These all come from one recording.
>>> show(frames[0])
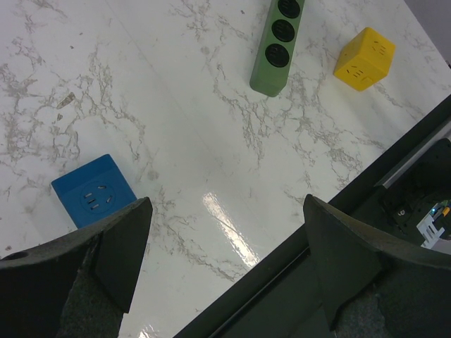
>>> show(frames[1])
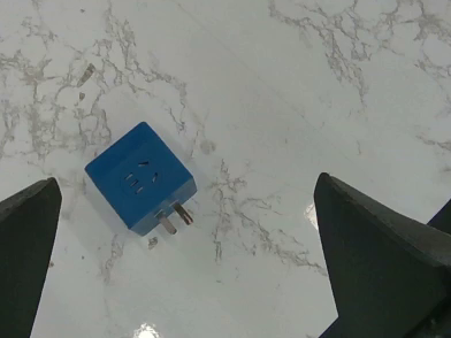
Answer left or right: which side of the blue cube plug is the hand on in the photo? right
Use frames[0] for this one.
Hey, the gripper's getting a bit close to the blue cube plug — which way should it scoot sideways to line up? left
